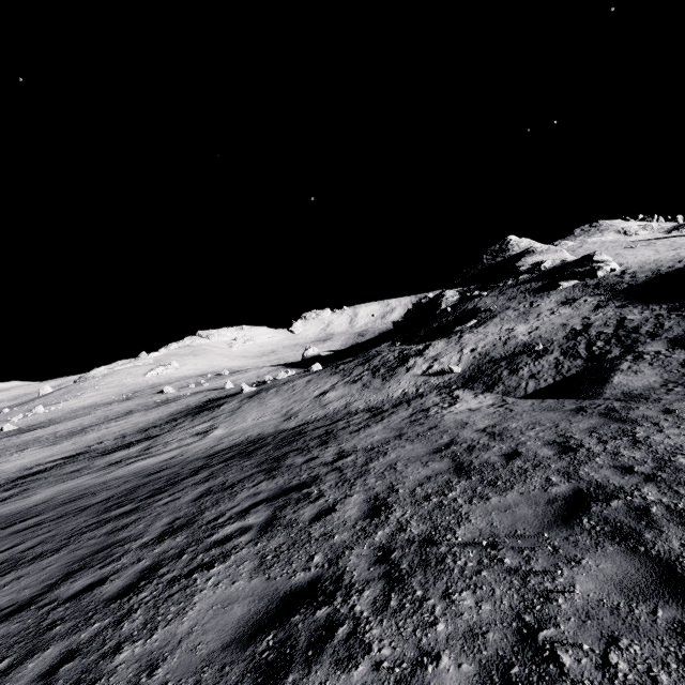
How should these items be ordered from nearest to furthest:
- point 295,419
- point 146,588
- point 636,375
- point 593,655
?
point 593,655
point 146,588
point 636,375
point 295,419

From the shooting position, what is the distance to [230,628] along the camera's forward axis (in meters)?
4.03

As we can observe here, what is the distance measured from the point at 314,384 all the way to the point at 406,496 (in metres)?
22.0

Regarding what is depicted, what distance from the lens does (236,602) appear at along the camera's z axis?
4.50 m

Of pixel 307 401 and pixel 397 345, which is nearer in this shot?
pixel 307 401

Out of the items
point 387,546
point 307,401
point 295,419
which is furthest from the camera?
point 307,401

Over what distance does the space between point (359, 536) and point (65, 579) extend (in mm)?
5732

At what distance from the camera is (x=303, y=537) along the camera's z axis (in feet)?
19.0

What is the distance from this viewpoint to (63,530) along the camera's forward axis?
9.63 metres

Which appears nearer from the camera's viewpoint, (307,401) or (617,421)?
(617,421)

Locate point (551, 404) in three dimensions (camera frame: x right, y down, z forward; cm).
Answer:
(695, 204, 1138)

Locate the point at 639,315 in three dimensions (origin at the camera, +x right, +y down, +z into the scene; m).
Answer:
(16.31, -1.50, 18.81)

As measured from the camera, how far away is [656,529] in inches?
156

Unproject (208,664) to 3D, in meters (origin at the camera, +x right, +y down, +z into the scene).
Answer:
(-1.40, 3.36, 3.58)

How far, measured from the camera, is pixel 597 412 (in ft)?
29.6

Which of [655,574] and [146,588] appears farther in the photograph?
[146,588]

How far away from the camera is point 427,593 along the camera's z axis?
385 centimetres

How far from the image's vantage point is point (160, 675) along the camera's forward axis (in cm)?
358

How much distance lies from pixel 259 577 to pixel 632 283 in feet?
120

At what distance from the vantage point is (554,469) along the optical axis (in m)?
6.12

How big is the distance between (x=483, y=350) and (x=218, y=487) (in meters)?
19.0

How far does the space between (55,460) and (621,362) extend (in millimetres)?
35123

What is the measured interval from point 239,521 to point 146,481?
8.79 m
